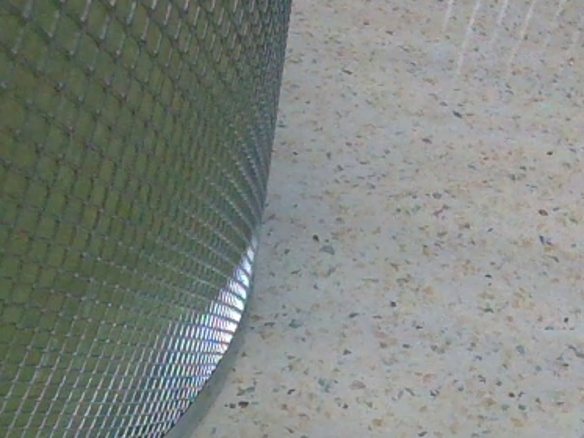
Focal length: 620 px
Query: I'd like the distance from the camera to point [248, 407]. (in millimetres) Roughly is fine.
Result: Approx. 178 mm.
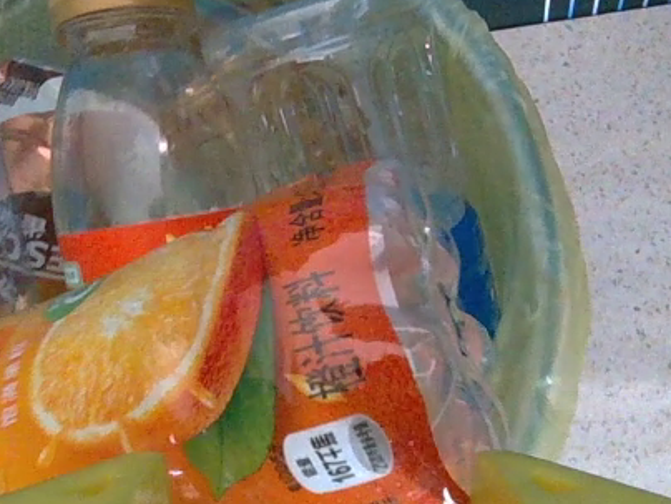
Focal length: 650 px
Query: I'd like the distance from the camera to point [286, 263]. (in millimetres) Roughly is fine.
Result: Approx. 115 mm.
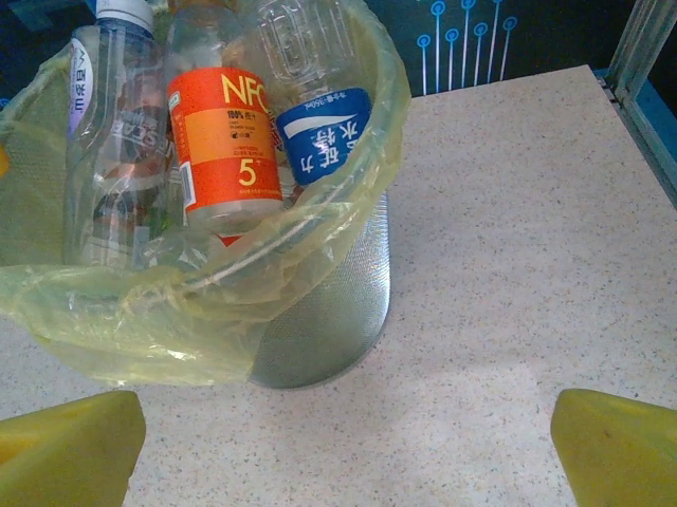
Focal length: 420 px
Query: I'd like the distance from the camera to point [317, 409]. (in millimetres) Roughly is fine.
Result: Approx. 415 mm.
